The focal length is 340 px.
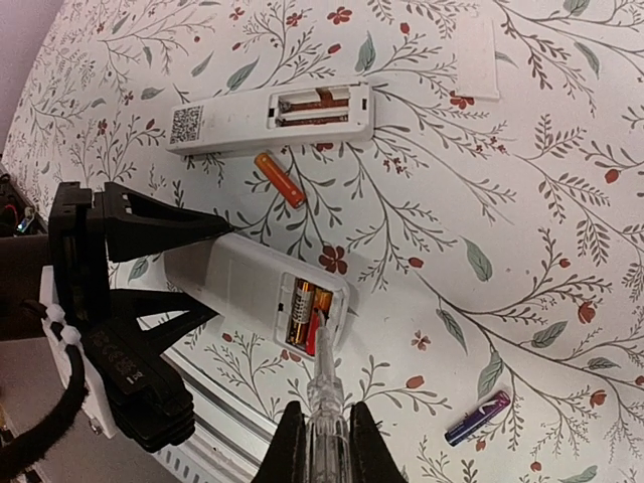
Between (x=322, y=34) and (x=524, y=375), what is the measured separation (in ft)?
0.829

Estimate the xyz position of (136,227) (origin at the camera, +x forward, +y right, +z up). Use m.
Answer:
(0.145, -0.088, 0.006)

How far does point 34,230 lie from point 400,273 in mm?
434

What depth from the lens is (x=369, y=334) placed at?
0.637 feet

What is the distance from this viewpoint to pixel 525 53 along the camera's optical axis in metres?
0.165

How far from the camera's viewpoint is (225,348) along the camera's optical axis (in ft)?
0.746

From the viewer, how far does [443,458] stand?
6.89 inches

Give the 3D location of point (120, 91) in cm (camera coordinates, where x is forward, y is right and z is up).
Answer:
(28.3, -20.5, 15.0)

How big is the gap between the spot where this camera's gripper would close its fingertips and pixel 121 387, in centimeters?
6.9

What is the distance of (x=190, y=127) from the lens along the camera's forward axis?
21.8 centimetres

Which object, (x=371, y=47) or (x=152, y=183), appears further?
(x=152, y=183)

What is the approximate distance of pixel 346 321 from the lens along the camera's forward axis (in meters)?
0.199

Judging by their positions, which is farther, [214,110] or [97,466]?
[97,466]

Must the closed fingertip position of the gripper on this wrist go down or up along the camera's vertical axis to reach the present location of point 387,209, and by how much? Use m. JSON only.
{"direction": "up", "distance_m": 0.069}

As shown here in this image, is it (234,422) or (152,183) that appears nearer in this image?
(234,422)

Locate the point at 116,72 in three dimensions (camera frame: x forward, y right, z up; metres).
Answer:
(0.288, -0.219, 0.176)

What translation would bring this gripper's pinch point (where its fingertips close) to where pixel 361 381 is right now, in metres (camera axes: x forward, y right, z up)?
(0.101, 0.022, -0.033)

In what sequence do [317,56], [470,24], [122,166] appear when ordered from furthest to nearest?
1. [122,166]
2. [317,56]
3. [470,24]

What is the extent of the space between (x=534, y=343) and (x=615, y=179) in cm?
10.7

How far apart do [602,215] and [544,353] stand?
0.278 feet

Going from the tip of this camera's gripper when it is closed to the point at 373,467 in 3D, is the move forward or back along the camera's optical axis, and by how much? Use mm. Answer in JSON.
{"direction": "back", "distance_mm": 35}

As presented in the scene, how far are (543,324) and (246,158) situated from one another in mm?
213

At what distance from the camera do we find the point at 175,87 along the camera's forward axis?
0.833 feet

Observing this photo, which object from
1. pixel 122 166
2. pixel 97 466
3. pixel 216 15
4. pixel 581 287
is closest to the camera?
pixel 581 287

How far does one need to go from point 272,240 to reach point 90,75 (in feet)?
1.062

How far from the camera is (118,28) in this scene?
29.7cm

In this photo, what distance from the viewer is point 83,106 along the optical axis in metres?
0.308
